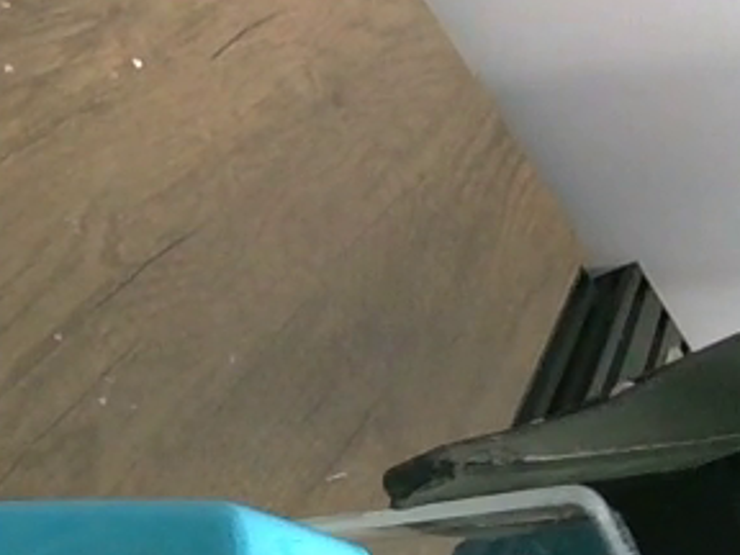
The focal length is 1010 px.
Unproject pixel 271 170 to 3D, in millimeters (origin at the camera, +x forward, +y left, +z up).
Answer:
(477, 48, 50)

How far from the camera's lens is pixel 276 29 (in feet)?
1.728

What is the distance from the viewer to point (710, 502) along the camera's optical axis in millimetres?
201

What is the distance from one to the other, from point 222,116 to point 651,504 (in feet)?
1.022

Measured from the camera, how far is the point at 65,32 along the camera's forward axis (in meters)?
0.406

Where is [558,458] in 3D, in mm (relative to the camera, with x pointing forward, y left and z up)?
(161, -29, -28)

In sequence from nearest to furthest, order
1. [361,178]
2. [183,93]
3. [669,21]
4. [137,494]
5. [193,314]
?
[137,494] → [193,314] → [183,93] → [361,178] → [669,21]

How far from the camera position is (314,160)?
50.9 cm

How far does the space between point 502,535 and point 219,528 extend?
0.057 metres

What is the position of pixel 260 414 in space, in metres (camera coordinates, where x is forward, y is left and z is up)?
(0.411, 0.045, -0.056)

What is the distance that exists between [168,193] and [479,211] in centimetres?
25.2

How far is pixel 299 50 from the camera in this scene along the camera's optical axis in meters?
0.537

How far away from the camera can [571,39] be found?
70.7 centimetres

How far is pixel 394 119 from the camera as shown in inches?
23.02

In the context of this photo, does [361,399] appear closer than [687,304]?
Yes

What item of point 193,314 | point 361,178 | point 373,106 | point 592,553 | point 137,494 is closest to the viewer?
point 592,553

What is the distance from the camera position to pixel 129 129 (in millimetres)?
414

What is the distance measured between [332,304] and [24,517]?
0.347 metres

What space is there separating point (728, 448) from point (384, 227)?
362mm

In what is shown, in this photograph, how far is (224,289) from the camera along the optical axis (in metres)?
0.423

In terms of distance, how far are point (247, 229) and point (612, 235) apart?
0.394 metres

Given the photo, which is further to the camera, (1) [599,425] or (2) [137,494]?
(2) [137,494]

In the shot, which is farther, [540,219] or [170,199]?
[540,219]
